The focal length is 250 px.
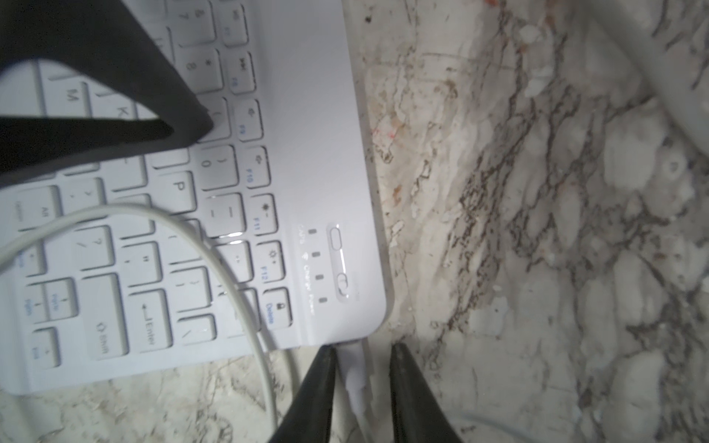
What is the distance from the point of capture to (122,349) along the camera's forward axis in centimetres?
9.3

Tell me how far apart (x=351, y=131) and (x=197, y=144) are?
57mm

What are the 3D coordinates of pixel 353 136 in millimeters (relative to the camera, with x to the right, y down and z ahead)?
(-1, -29, 91)

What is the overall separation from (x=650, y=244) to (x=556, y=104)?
6.4 centimetres

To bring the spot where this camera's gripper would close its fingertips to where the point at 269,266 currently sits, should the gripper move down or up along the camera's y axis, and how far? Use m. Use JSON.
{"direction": "up", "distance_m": 0.035}

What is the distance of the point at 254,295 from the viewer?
9.2cm

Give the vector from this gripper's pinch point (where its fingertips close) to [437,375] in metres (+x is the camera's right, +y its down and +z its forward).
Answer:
(0.031, 0.006, 0.002)

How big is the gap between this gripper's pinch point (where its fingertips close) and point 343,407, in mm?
17

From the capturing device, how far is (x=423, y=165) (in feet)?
0.307

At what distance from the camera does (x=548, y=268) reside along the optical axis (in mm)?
97

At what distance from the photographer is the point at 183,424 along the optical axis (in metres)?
0.098

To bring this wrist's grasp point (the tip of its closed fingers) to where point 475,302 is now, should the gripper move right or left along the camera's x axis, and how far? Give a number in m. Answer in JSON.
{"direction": "right", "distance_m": 0.045}

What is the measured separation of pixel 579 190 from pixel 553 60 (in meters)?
0.048

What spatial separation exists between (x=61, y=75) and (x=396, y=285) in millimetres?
142

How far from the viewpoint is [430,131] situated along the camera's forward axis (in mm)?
94

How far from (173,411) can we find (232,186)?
0.287 feet

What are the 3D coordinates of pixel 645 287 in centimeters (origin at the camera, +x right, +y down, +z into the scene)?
(11.5, 2.5, 9.8)

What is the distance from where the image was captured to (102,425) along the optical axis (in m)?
0.099

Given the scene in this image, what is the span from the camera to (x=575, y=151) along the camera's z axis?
9.6 cm

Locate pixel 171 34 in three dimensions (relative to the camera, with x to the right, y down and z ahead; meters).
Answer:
(-0.068, -0.063, 0.091)

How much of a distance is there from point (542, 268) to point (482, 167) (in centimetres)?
4.4

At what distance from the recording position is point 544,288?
0.319 ft
